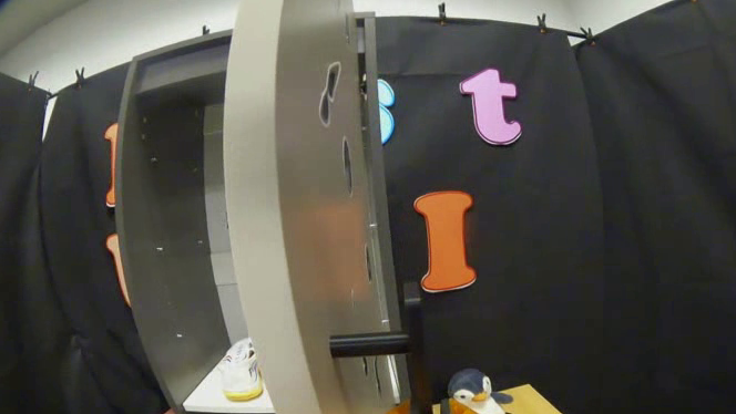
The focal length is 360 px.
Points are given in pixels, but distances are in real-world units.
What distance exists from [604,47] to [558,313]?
3.224 feet

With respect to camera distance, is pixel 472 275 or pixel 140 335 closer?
pixel 140 335

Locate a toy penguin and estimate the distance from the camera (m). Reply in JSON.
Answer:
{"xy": [480, 391], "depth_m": 0.617}

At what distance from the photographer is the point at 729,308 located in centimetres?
47.5

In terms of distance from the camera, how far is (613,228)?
0.90 m

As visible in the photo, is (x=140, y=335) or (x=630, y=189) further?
(x=630, y=189)

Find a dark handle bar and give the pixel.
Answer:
(370, 347)

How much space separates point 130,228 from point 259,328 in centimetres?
44.3

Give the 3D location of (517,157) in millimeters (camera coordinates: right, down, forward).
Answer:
(394, -162, 915)

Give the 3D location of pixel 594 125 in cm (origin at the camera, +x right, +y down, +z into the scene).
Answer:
(68.3, -31.9, 95.1)

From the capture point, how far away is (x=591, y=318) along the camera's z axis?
878mm

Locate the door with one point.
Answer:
(288, 174)

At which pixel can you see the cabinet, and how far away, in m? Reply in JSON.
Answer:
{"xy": [165, 261], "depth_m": 0.508}

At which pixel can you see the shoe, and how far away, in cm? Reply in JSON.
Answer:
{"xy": [241, 373], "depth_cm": 45.0}

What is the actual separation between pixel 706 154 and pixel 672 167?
0.12 meters

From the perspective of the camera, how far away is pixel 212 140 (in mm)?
676

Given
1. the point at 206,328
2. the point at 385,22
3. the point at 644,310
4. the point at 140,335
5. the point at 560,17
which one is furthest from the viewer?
the point at 560,17

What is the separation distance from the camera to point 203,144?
676mm

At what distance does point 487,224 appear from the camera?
896 mm

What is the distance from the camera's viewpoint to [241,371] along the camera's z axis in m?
0.45

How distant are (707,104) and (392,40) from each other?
0.84 meters

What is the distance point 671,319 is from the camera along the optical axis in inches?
25.77
